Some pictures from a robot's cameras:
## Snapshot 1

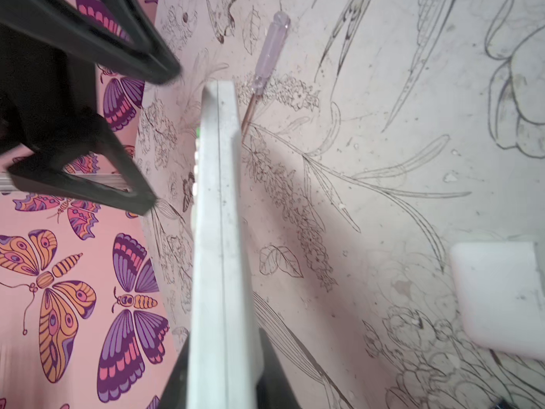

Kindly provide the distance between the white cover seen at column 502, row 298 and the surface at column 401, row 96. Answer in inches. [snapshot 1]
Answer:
~4.9 inches
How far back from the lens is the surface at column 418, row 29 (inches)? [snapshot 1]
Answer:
~7.3 inches
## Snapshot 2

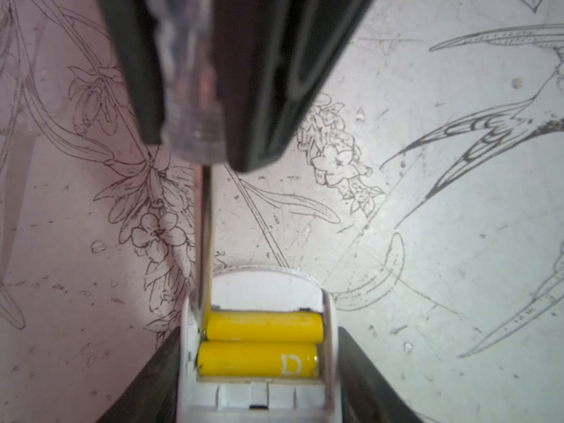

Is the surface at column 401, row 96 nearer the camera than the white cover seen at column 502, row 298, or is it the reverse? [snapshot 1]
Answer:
The white cover seen at column 502, row 298
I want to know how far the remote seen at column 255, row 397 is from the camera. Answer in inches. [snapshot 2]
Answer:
~3.2 inches
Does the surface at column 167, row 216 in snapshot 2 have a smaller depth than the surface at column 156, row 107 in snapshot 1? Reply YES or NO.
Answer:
YES
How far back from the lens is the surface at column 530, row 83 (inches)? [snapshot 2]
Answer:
~4.9 inches
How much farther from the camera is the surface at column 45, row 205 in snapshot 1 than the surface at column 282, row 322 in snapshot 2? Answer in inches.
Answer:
22.0 inches
